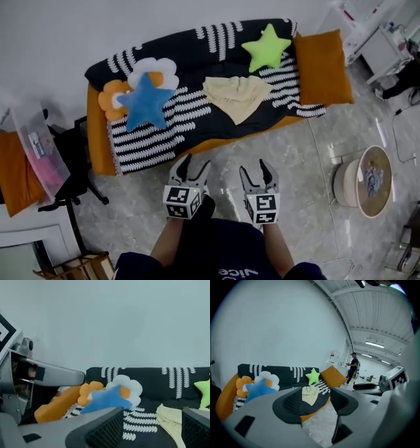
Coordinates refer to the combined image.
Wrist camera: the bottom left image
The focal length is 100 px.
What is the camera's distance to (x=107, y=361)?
1.071 meters

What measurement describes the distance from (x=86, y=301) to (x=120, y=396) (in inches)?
38.94

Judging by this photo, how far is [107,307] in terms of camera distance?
3.101 ft

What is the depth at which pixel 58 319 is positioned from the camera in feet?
4.218

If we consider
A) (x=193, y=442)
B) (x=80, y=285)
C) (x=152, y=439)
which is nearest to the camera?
(x=193, y=442)

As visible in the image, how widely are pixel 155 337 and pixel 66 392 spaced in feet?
2.987

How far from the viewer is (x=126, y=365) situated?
98.1 centimetres

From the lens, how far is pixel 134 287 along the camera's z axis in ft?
2.554

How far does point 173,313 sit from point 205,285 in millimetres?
434

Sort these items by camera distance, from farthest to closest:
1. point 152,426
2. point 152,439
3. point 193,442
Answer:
point 152,426 > point 152,439 > point 193,442

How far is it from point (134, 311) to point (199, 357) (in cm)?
73.8

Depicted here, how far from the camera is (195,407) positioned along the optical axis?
0.534 metres

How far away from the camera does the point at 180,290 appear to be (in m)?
0.584

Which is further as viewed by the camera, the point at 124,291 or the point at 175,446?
the point at 124,291

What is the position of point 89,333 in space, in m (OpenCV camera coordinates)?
(-0.175, -0.313, 1.102)

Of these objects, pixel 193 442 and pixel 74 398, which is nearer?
pixel 193 442

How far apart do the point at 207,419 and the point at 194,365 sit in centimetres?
93.1

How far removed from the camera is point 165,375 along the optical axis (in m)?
0.767

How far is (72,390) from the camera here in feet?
3.197

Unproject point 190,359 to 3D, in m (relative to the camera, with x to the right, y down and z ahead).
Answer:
(0.728, -0.038, 0.673)

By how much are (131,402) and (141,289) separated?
983 millimetres

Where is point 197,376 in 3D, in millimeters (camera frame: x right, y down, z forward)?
(760, 124, 614)

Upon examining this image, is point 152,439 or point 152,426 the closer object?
point 152,439
